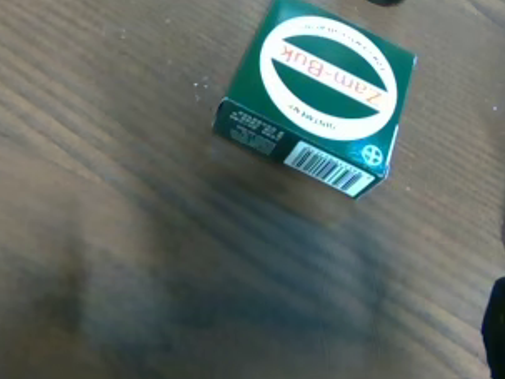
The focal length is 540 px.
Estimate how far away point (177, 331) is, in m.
0.176
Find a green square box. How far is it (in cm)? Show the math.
Position in the image: (314, 102)
Edge pixels: (243, 58), (396, 132)
Size in pixels = sqrt((396 - 243)**2 + (132 - 58)**2) = 170 px
Real size ~ 6.3 cm
Depth = focal length * real size / size in pixels = 540 * 6.3 / 170 = 20.0 cm
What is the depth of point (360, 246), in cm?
20.4
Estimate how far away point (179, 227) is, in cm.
19.2
